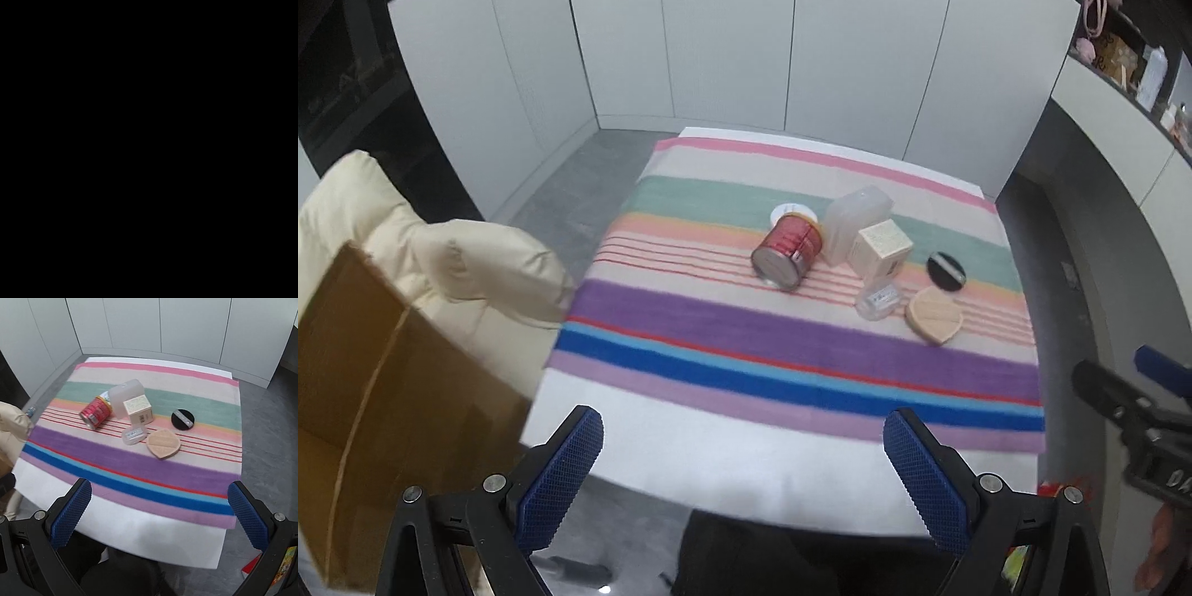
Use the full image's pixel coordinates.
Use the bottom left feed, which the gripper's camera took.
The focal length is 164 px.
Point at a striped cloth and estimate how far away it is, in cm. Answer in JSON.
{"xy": [137, 460], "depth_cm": 33.1}
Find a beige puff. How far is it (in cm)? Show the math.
Pixel: (163, 443)
Edges: (149, 451), (177, 435)
Apparent size = sqrt((177 - 149)^2 + (451 - 435)^2) = 32 px
Actual size ≈ 6.5 cm
Distance from the camera = focal length * actual size / apparent size = 164 * 6.5 / 32 = 33.3 cm
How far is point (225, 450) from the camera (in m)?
0.335
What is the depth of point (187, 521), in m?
0.262
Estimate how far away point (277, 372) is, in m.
1.237
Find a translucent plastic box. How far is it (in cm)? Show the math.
Pixel: (126, 397)
Edges: (110, 405), (144, 390)
Apparent size = sqrt((144 - 110)^2 + (405 - 390)^2) = 37 px
Actual size ≈ 8.2 cm
Distance from the camera = focal length * actual size / apparent size = 164 * 8.2 / 37 = 36.3 cm
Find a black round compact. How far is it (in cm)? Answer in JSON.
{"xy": [183, 419], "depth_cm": 36.3}
